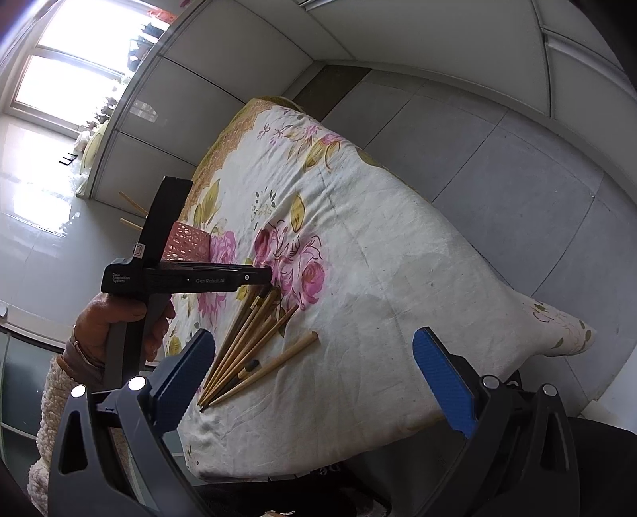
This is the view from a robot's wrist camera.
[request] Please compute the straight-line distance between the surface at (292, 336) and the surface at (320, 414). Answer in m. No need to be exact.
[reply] I get 0.08 m.
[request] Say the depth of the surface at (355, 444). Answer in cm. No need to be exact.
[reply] Estimated at 16 cm.
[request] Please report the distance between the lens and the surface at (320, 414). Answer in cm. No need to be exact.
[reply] I'd say 19 cm.
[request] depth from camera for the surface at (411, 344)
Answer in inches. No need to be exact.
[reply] About 6 in from the camera.
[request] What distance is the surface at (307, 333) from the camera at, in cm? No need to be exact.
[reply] 22 cm.
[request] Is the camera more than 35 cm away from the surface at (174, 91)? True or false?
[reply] true
